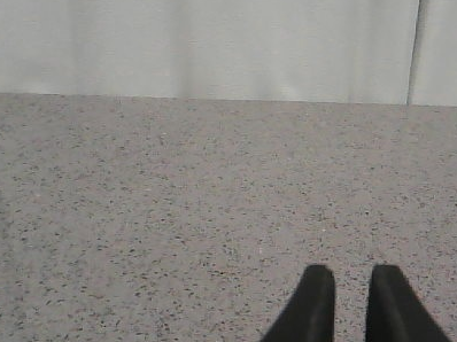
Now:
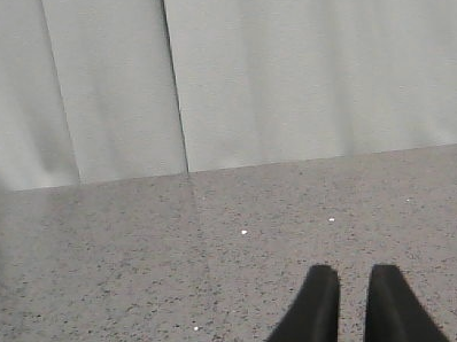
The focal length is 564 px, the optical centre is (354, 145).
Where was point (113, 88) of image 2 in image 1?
out of view
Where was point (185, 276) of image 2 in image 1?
out of view
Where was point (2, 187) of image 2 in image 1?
out of view
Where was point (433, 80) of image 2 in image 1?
[286, 33]
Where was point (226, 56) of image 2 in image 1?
out of view
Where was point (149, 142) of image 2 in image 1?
out of view
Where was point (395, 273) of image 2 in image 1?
on the gripper
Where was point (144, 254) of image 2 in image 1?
out of view
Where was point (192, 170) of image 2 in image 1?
out of view
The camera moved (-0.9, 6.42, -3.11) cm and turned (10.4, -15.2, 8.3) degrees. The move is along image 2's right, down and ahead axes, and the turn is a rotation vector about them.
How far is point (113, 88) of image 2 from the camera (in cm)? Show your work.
In image 1: out of view, so can't triangulate
Depth by eye ≈ 60.7 cm
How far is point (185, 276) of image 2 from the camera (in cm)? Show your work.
In image 1: out of view, so can't triangulate
Depth by eye ≈ 40.4 cm
